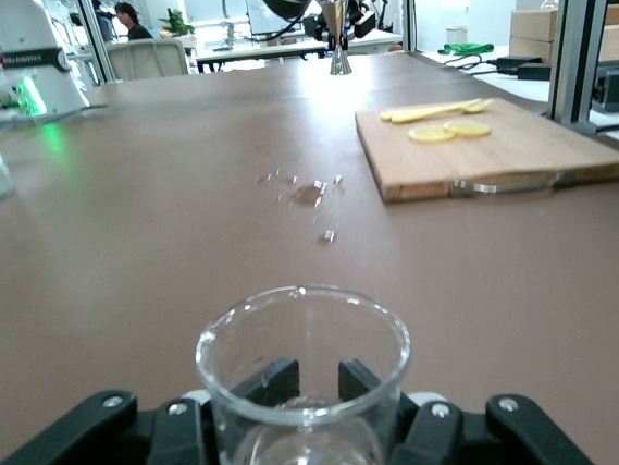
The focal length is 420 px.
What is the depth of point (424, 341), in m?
0.226
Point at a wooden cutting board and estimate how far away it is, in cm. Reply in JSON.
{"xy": [511, 156], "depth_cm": 42.7}
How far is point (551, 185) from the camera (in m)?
0.389
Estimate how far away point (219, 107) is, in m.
0.920
